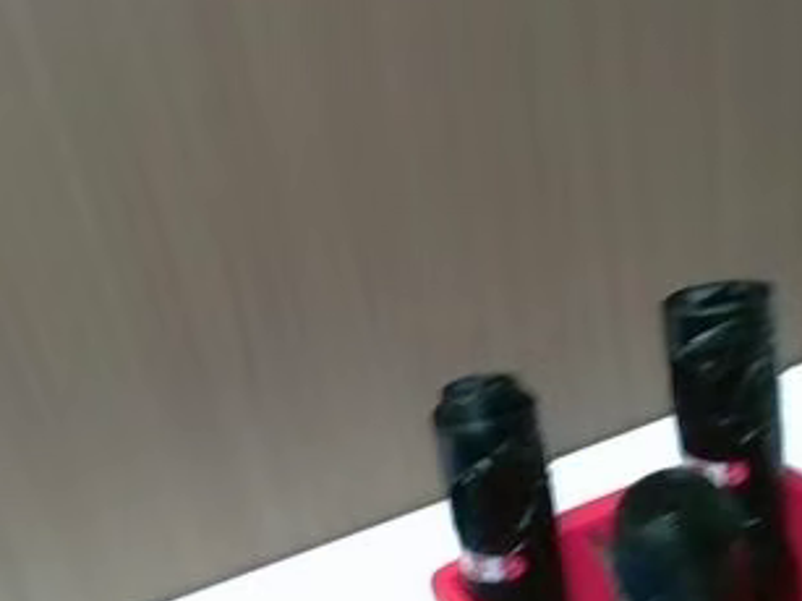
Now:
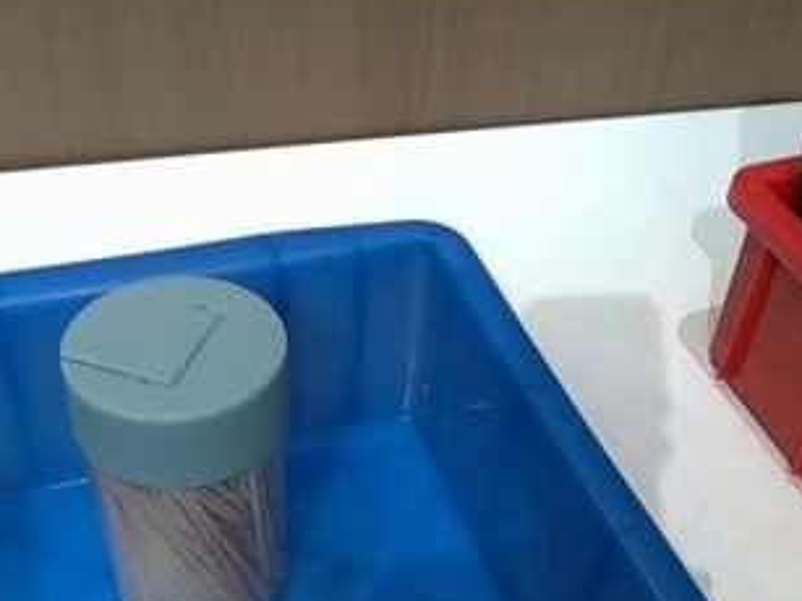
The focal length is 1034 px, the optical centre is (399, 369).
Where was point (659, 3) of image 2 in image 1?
[424, 420]
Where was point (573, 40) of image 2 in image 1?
[367, 464]
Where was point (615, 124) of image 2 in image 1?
[424, 512]
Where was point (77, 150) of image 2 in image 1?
out of view
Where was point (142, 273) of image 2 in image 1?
out of view
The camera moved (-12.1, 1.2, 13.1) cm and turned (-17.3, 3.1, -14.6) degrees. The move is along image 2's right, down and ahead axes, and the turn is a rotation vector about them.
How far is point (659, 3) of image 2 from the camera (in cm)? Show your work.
Same point in image 1: (424, 420)
Lens distortion: small
Without the rotation = (424, 420) rotated by (17.3, -3.1, 14.6) degrees = (395, 103)
Shift in x = 395 - 659 = -264 px
Pixels from centre = 395 - 399 = -4 px
Depth = (focal length * move right - pixels from centre * move ahead) / shift = (1034 * (-12.1) - (-4) * 13.1) / (-264) = (-12511.4 - (-52.4)) / (-264) = -12459 / (-264) = 47.2 cm
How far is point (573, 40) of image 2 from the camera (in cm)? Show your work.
Same point in image 1: (367, 464)
Lens distortion: small
Without the rotation = (367, 464) rotated by (17.3, -3.1, 14.6) degrees = (327, 133)
Shift in x = 327 - 573 = -246 px
Pixels from centre = 327 - 399 = -72 px
Depth = (focal length * move right - pixels from centre * move ahead) / shift = (1034 * (-12.1) - (-72) * 13.1) / (-246) = (-12511.4 - (-943.2)) / (-246) = -11568.2 / (-246) = 47.0 cm
